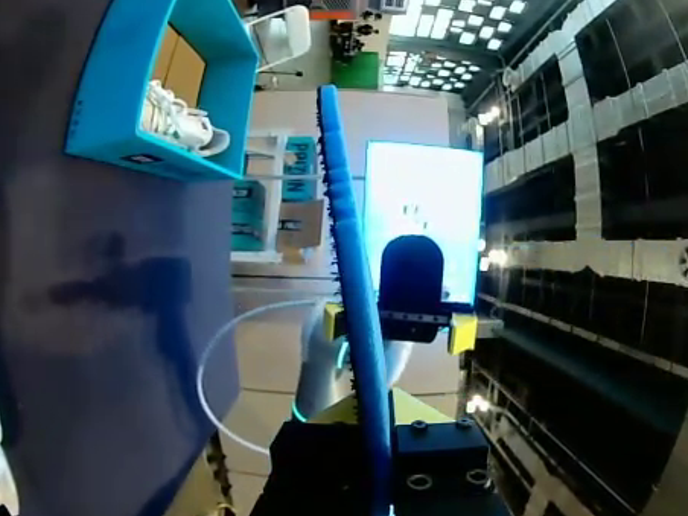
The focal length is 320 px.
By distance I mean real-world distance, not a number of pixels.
the spot at pixel <355, 111> ↔ the spot at pixel <399, 152> distance: 94 cm
the spot at pixel <355, 111> rearward offset from the spot at pixel <293, 258>: 50 cm
the spot at pixel <417, 63> depth estimate: 632 cm
